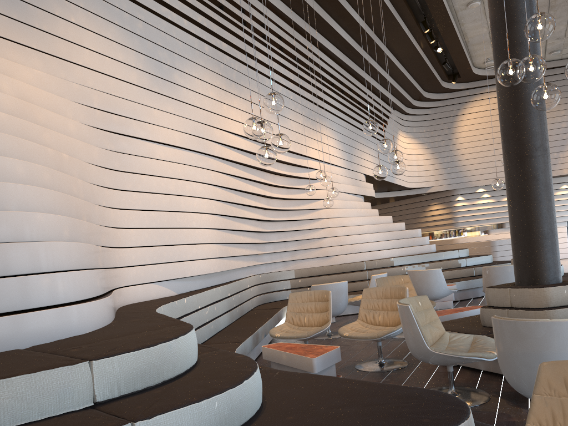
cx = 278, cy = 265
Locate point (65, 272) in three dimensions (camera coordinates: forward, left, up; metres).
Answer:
(2.69, 1.17, -0.04)

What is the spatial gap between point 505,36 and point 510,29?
6 cm

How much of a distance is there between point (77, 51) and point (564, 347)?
4.32 metres

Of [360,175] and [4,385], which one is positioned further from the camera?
[360,175]

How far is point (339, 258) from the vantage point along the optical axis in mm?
9365

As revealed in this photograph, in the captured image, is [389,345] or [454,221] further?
[454,221]

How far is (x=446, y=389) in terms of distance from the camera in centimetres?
387

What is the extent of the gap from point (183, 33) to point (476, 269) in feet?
22.7

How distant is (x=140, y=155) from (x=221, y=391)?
11.8 ft

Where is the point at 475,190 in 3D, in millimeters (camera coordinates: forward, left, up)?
(15985, -6432, 2464)

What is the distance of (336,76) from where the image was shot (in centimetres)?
1049

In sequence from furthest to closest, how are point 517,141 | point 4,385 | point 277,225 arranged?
1. point 277,225
2. point 517,141
3. point 4,385

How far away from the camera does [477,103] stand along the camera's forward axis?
15576 millimetres

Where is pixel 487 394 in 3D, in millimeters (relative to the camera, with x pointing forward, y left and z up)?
(3693, -1582, -968)

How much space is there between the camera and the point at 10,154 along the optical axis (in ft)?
10.1

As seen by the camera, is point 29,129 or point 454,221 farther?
point 454,221

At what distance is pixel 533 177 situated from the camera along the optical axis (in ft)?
13.8

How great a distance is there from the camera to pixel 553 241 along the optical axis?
13.9 feet

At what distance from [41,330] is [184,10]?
468cm

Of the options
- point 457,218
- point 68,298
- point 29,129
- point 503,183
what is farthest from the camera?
point 457,218

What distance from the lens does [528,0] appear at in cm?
418

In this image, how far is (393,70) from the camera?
12568 mm

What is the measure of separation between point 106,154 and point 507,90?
360 centimetres
